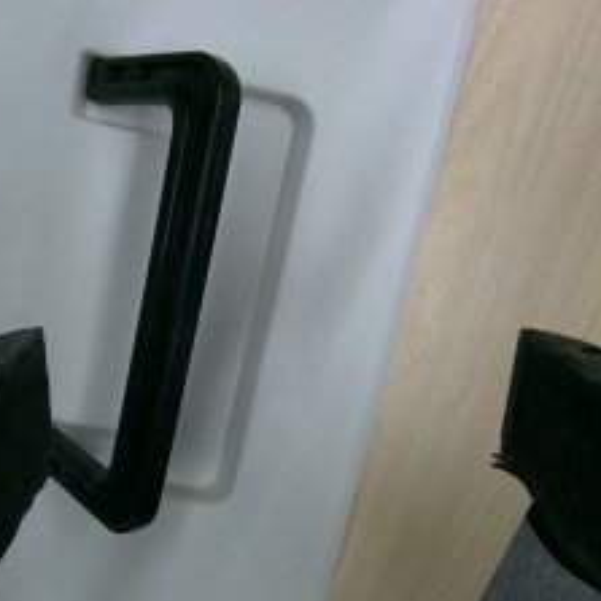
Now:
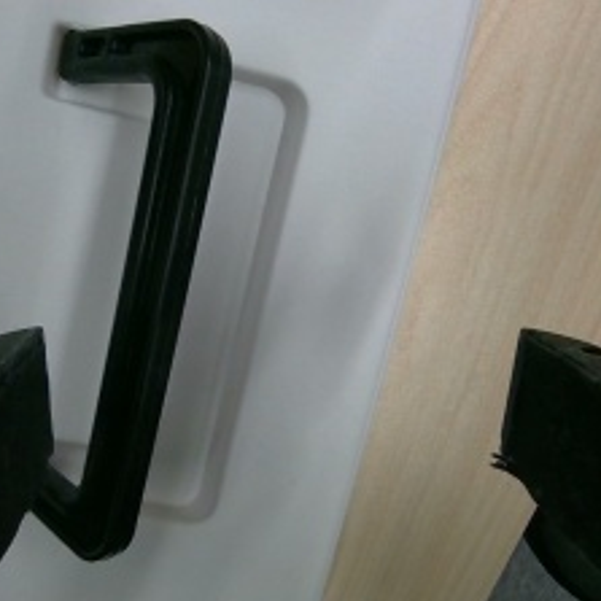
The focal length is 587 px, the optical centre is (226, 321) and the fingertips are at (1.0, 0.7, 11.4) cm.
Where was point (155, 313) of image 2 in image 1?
[175, 311]
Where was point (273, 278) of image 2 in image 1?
[284, 278]
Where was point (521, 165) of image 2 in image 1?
[519, 168]
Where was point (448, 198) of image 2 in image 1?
[449, 199]
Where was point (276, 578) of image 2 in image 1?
[288, 554]
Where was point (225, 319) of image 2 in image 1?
[240, 314]
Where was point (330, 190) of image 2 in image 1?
[335, 195]
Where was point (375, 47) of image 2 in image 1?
[376, 64]
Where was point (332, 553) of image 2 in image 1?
[341, 532]
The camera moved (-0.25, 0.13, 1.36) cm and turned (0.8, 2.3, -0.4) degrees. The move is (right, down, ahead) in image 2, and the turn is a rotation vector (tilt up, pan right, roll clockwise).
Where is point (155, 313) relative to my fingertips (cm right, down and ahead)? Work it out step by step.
Match in image 1: (175, 311)
Lens distortion: small
With the camera's turn undone = (175, 311) rotated by (-0.8, -2.3, 0.4) degrees = (151, 319)
Parallax in y = 319 - 313 = 6 px, too small to triangulate
Depth by eye: about 11.0 cm
Right of the camera = (x - centre x) * depth / focal length = (155 - 226) * 11.0 / 587 = -1.3 cm
Down from the camera = (y - centre y) * depth / focal length = (313 - 321) * 11.0 / 587 = -0.1 cm
Offset = (right, down, depth) - fingertips = (-1.3, -0.1, 11.0) - (1.0, 0.7, 11.4) = (-2.3, -0.8, -0.4) cm
Between the fingers? maybe
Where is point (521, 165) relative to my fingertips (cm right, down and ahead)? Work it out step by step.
Match in image 1: (519, 168)
Lens distortion: small
With the camera's turn undone = (519, 168) rotated by (-0.8, -2.3, 0.4) degrees = (490, 181)
Parallax in x = 490 - 521 = -31 px
Pixels from centre = 490 - 226 = 264 px
Depth = (focal length * move right - pixels from centre * move ahead) / parallax = (587 * (-0.25) - 264 * 1.36) / (-31) = (-146.75 - 359.04) / (-31) = -505.79 / (-31) = 16.3 cm
Right of the camera = (x - centre x) * depth / focal length = (521 - 226) * 16.3 / 587 = 8.2 cm
Down from the camera = (y - centre y) * depth / focal length = (165 - 321) * 16.3 / 587 = -4.3 cm
Offset = (right, down, depth) - fingertips = (8.2, -4.3, 16.3) - (1.0, 0.7, 11.4) = (7.2, -5.0, 4.9) cm
Between the fingers? no
